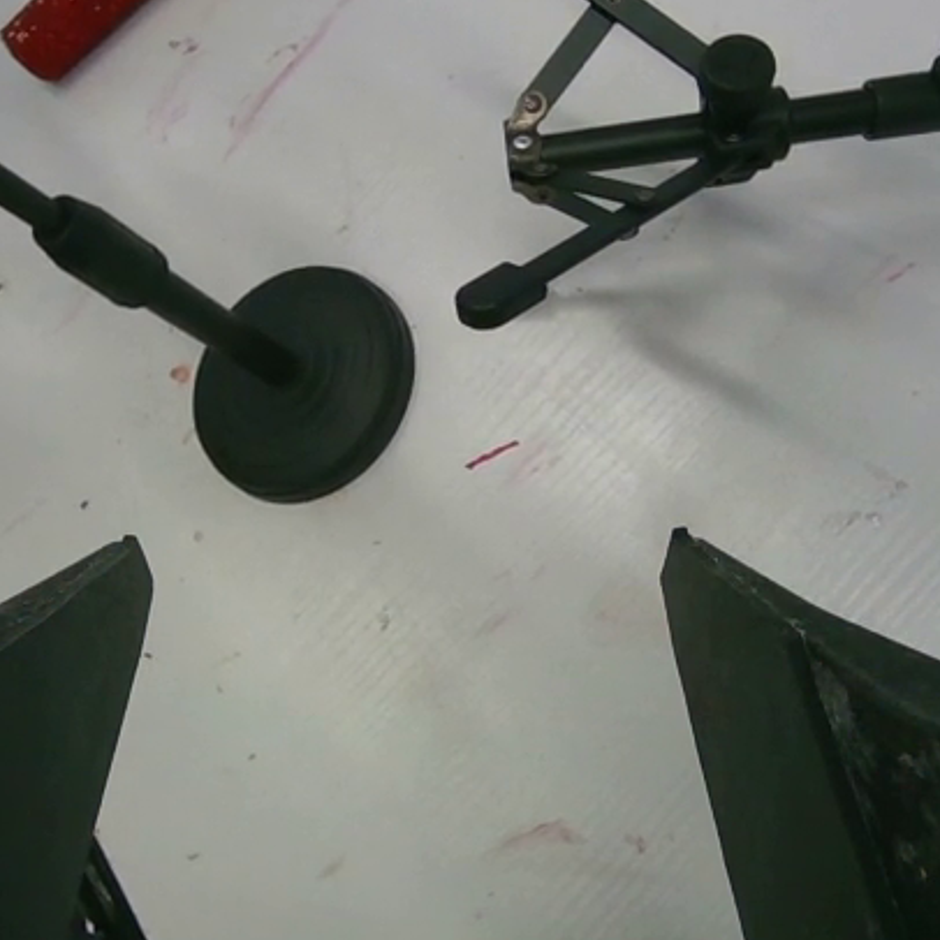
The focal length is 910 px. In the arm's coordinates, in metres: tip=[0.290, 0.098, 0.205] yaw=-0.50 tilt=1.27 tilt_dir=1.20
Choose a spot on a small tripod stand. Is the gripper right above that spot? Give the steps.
Small tripod stand: at (746, 126)
Where the gripper would land: (649, 681)
Offset right in the picture ≈ 0.062 m
Offset up in the picture ≈ 0.149 m
Picture right, in the arm's axes = (cos(yaw), sin(yaw)) = (cos(-0.50), sin(-0.50)) = (0.878, -0.479)
Picture up, in the arm's axes = (-sin(yaw), cos(yaw)) = (0.479, 0.878)
Move = offset right · picture right + offset up · picture up = 0.062 · (0.878, -0.479) + 0.149 · (0.479, 0.878) = (0.126, 0.101) m
New position = tip + move = (0.290, 0.098) + (0.126, 0.101) = (0.416, 0.199) m
Distance to move = √(0.126² + 0.101²) = 0.161 m
Lined up (within 0.02 m)? 0.161 ≥ 0.02, so no
